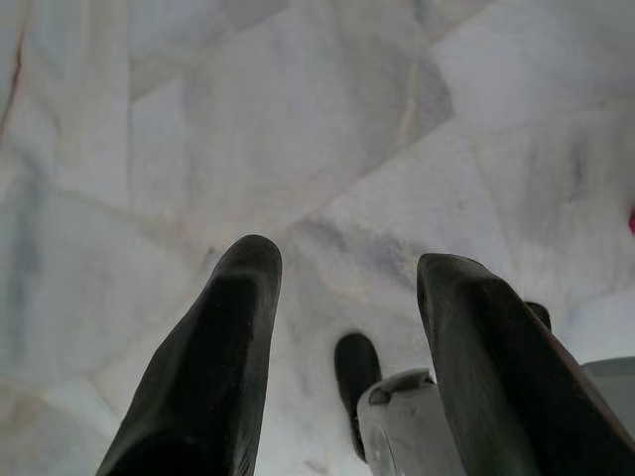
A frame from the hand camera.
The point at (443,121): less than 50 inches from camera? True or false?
True.
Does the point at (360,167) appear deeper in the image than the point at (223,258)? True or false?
True.
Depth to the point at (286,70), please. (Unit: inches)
27.2 inches.
